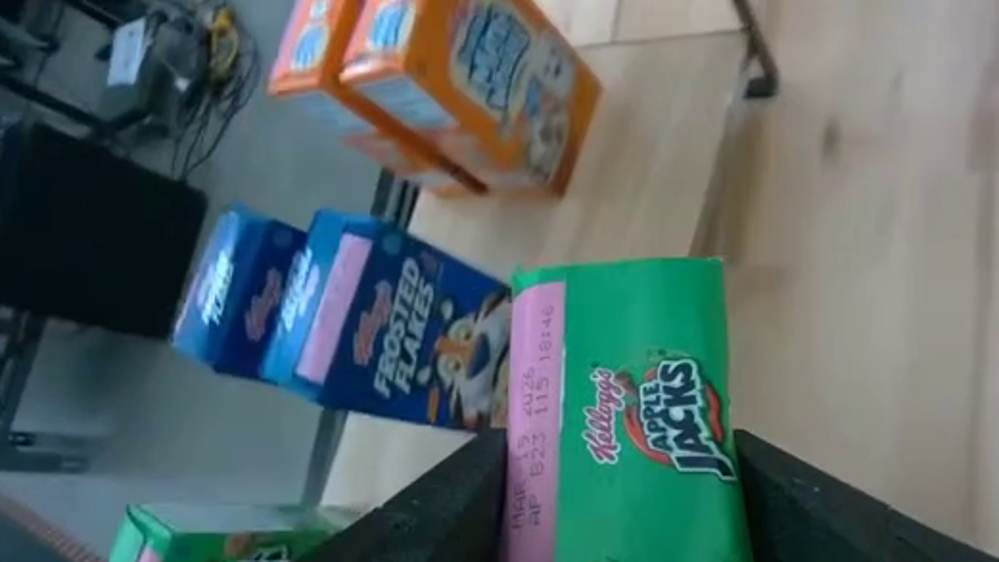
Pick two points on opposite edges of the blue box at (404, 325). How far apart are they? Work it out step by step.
Actual size: about 7.1 cm
Endpoints: (377, 415), (429, 244)
Size in the image = sqrt((429 - 377)^2 + (415 - 244)^2) = 179 px
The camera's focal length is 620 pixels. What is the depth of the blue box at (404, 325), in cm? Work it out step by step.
Depth = focal length * actual size / size in the image = 620 * 7.1 / 179 = 24.6 cm
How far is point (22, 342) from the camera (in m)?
2.585
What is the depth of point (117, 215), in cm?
212.7
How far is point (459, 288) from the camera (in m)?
0.267
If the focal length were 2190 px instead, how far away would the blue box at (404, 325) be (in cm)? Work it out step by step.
Depth = focal length * actual size / size in the image = 2190 * 7.1 / 179 = 86.9 cm
